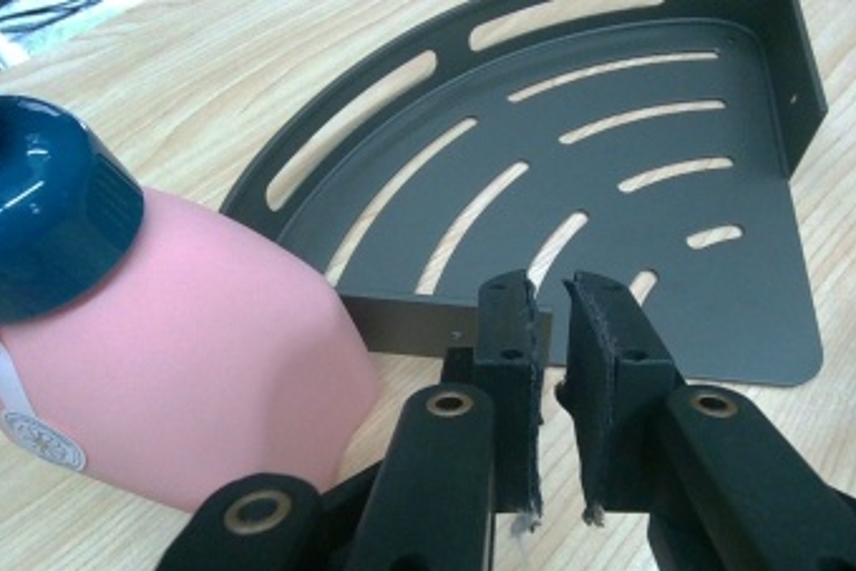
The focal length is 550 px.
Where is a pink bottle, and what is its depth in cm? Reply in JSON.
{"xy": [177, 365], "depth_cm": 10.8}
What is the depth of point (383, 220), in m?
0.243
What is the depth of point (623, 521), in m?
0.175
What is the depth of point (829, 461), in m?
0.182
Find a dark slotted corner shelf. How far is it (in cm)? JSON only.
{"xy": [670, 215], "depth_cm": 23.8}
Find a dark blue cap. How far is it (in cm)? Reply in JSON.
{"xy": [36, 215], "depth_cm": 8.3}
